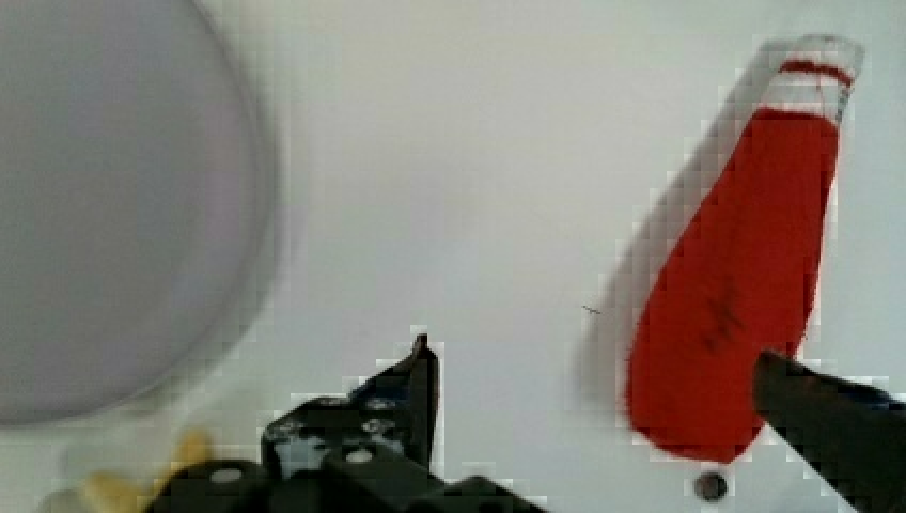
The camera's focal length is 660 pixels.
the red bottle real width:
5.0 centimetres.
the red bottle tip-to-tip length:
18.0 centimetres.
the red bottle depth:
26.2 centimetres.
